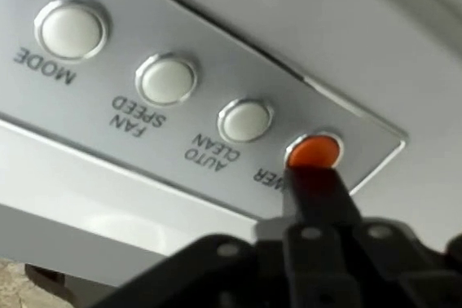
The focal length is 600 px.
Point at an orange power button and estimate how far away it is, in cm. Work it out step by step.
Position in the image: (316, 150)
Endpoints: (289, 151), (341, 151)
Apparent span = 341 - 289 = 52 px
Actual span: about 1.5 cm
Distance from the camera = focal length * actual span / apparent span = 600 * 1.5 / 52 = 17.3 cm
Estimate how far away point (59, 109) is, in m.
0.147
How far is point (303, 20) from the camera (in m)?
0.141
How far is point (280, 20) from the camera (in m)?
0.140
